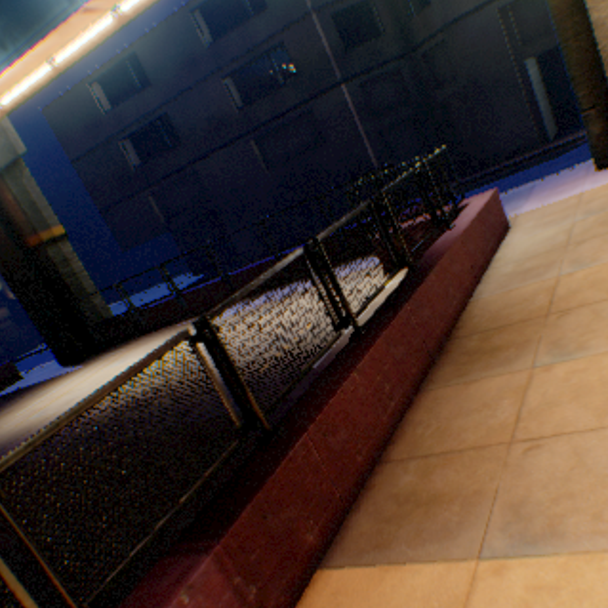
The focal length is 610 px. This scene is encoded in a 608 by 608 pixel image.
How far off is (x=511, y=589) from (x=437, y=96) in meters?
27.3

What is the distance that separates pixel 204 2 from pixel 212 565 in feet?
97.5

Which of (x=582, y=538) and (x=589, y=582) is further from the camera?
(x=582, y=538)

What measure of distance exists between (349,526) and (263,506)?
107cm

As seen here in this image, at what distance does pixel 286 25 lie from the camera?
2814 cm

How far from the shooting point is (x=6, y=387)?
28434mm

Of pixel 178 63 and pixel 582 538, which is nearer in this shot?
pixel 582 538

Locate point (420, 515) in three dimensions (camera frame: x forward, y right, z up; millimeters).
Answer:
(5036, 1019, -1842)

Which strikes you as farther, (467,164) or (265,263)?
(467,164)

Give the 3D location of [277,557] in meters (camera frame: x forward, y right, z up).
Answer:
(4.68, -0.20, -2.02)

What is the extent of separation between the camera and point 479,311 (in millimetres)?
9232

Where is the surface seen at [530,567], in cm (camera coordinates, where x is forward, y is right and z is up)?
(389, 156, -181)

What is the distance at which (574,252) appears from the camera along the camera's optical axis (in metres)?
9.80

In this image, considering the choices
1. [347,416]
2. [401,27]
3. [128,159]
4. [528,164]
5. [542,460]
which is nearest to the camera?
[542,460]

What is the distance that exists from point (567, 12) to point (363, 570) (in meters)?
13.7

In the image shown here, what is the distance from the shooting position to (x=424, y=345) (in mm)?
8020

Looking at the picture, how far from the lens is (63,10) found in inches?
550

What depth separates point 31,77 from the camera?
1629 cm

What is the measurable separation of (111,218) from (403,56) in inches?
736

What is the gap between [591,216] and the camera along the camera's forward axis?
11.3 m

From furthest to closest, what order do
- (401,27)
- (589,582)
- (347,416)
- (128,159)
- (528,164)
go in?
1. (128,159)
2. (401,27)
3. (528,164)
4. (347,416)
5. (589,582)

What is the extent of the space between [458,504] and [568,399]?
5.46ft

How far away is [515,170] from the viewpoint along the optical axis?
23.7 m
